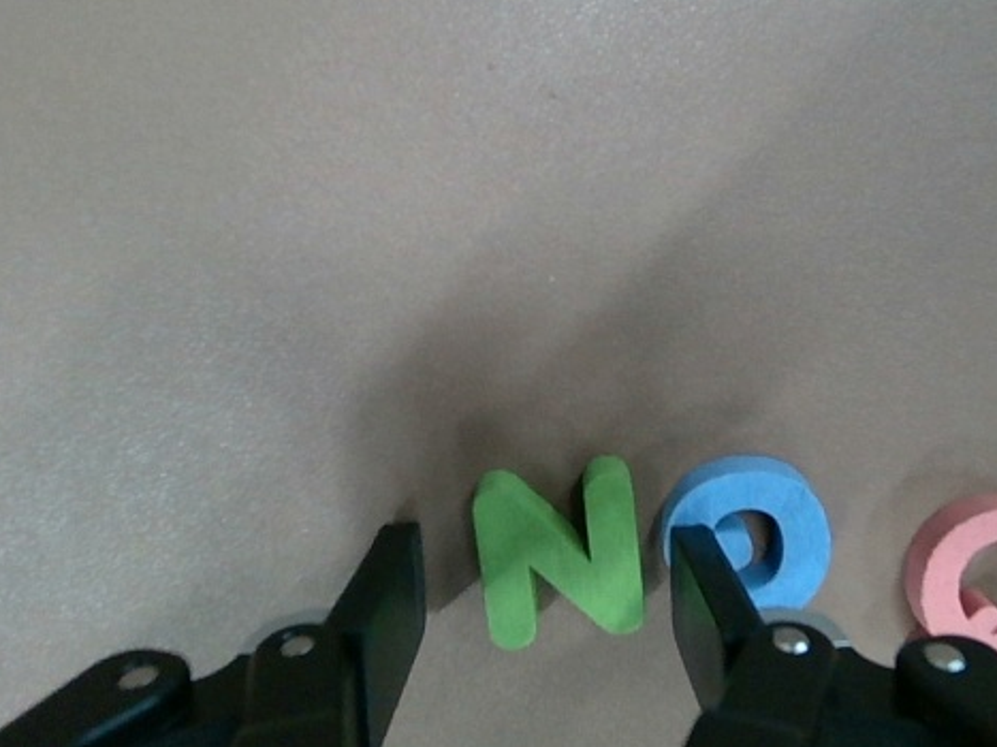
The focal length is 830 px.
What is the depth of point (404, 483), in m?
0.156
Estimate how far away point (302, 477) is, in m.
0.155
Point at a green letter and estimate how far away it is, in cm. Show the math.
Position in the image: (526, 541)
Opposite edges: (480, 562), (637, 543)
Size in the image = √((637 - 480)² + (562 - 543)²) = 158 px
Real size ≈ 2.9 cm
Depth = focal length · real size / size in the image = 830 · 2.9 / 158 = 15.2 cm
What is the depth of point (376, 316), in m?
0.152
